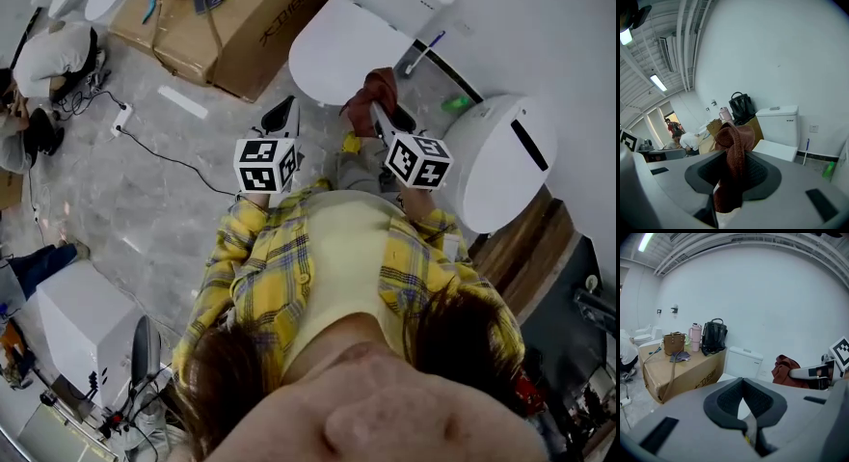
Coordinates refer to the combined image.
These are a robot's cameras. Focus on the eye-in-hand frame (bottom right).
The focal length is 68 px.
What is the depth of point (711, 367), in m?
0.627
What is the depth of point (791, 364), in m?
0.176
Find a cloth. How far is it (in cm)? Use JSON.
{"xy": [785, 370], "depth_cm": 17.1}
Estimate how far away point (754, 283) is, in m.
0.715
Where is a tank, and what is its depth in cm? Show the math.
Location: (745, 362)
Opposite edges: (726, 359), (759, 368)
Size in pixels = √((759 − 726)² + (368 − 359)²) = 34 px
True size ≈ 36.2 cm
Distance = focal length × true size ÷ size in pixels = 68 × 36.2 ÷ 34 = 72.4 cm
